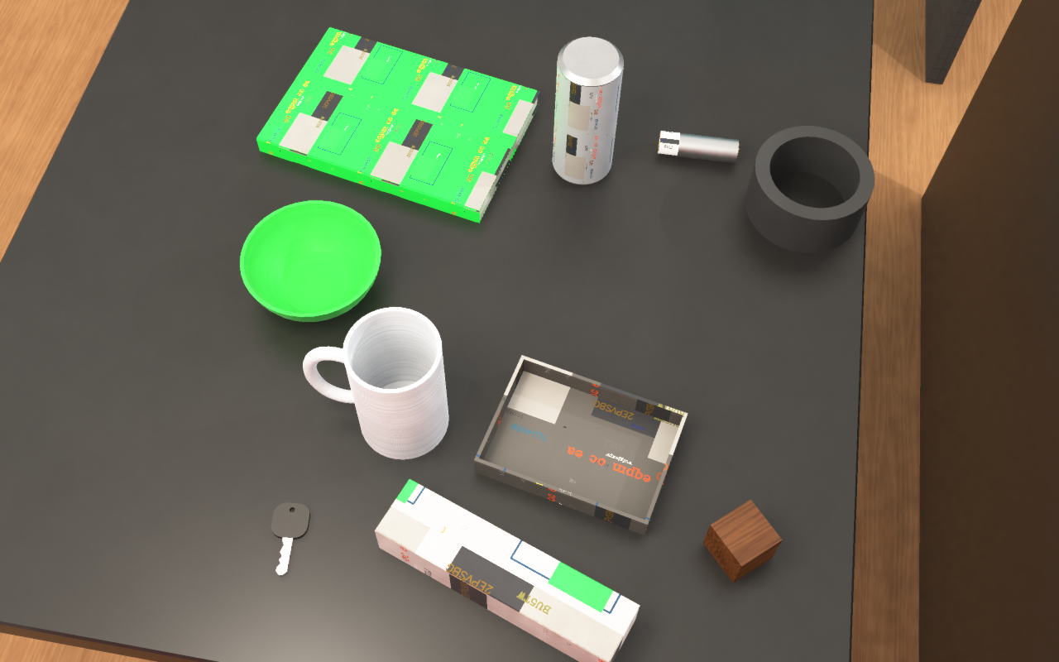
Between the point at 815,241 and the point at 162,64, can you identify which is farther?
the point at 162,64

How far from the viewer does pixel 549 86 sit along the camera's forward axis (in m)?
1.085

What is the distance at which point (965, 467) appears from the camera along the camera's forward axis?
148.1cm

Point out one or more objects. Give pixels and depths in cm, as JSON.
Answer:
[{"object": "box", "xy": [506, 575], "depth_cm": 80.7}, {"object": "book", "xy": [401, 123], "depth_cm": 103.7}]

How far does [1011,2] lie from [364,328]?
1.795m

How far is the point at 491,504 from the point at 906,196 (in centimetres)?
130.3

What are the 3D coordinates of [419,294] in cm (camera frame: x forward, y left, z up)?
(96.6, 9.1, 3.1)

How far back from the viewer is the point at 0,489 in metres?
0.872

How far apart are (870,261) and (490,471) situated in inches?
46.25

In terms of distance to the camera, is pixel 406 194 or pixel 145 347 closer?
pixel 145 347

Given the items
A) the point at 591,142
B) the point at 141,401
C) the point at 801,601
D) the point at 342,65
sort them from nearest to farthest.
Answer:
the point at 801,601, the point at 141,401, the point at 591,142, the point at 342,65

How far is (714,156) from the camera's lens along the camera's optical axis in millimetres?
1029

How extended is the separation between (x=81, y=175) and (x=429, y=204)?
0.310 meters

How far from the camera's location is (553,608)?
0.795 m

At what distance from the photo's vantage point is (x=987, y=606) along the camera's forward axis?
1322 millimetres

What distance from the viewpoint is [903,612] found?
1.579 m

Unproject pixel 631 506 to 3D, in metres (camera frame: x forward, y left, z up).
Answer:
(0.870, -0.077, -0.132)

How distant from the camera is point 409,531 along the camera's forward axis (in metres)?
0.822
